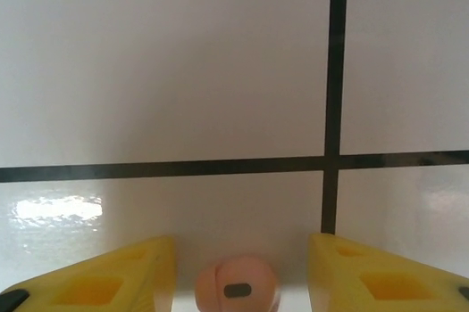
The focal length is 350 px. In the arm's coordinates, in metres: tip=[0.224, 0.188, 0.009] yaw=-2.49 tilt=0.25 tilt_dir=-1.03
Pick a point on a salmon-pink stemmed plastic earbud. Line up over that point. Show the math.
Salmon-pink stemmed plastic earbud: pixel (236, 288)
Going straight down, the gripper lands at: (240, 249)
Offset right in the picture ≈ -0.002 m
Offset up in the picture ≈ -0.009 m
Picture right, in the arm's axes = (cos(yaw), sin(yaw)) = (cos(-2.49), sin(-2.49)) = (-0.795, -0.606)
Picture up, in the arm's axes = (-sin(yaw), cos(yaw)) = (0.606, -0.795)
Move = offset right × picture right + offset up × picture up = -0.002 × (-0.795, -0.606) + (-0.009) × (0.606, -0.795) = (-0.004, 0.008) m
New position = tip + move = (0.224, 0.188) + (-0.004, 0.008) = (0.220, 0.196) m
Distance to move = √((-0.004)² + 0.008²) = 0.009 m
Lined up to begin with (within 0.02 m)? 0.009 < 0.02, so yes
